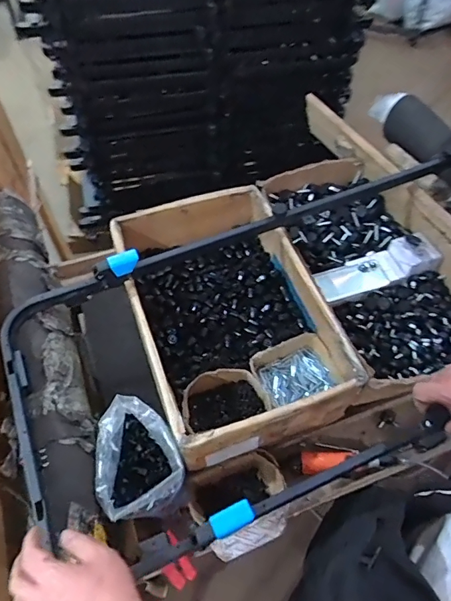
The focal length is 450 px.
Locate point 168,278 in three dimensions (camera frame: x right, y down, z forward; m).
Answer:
(-0.132, -0.050, 1.049)

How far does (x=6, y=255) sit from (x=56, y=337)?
0.234 meters

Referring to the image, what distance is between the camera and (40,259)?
0.940 metres

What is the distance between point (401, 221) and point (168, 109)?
38.53 inches

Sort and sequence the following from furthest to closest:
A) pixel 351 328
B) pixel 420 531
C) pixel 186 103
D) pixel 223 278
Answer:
pixel 186 103
pixel 223 278
pixel 351 328
pixel 420 531

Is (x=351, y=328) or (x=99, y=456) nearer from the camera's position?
(x=99, y=456)

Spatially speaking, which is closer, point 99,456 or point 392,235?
point 99,456

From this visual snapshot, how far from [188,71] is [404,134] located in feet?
2.542

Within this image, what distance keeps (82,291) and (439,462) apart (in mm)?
754

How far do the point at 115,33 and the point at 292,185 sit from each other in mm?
834

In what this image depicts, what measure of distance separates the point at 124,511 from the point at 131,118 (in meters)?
1.433

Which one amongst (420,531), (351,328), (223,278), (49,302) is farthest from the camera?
(223,278)

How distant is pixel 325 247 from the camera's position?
3.560ft

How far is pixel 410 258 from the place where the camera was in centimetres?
99.7

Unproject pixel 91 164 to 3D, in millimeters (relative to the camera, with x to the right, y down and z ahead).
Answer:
(-488, -493, 1635)

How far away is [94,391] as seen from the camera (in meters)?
1.082

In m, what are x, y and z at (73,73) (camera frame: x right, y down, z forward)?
(-0.523, -0.778, 1.544)

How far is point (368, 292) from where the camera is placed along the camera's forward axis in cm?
99.1

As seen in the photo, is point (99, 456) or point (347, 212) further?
point (347, 212)

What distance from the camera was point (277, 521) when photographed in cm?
77.2

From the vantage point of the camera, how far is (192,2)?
4.589 feet

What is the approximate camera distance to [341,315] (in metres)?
0.971

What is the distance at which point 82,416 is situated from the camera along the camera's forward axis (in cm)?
75.2
